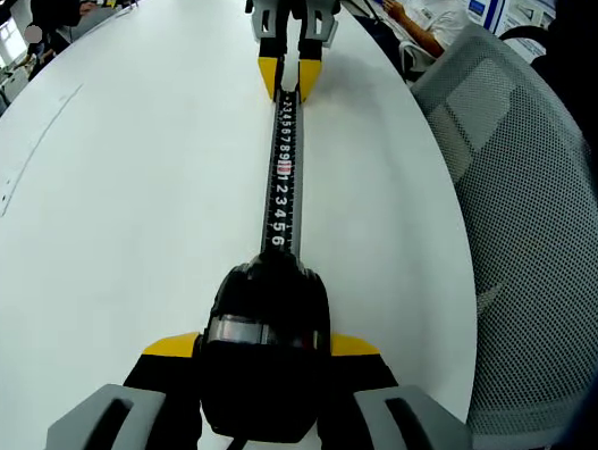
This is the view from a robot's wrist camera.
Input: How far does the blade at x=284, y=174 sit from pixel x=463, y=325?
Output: 8.2 in.
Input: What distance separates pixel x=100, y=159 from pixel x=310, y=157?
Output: 8.9 in.
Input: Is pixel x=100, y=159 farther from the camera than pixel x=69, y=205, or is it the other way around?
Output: Pixel x=100, y=159.
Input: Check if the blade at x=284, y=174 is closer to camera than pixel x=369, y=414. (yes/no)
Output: No.
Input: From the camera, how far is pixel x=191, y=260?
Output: 6.4 in.
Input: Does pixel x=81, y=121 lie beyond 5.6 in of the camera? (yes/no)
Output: Yes.
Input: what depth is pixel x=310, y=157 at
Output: 8.2 in.
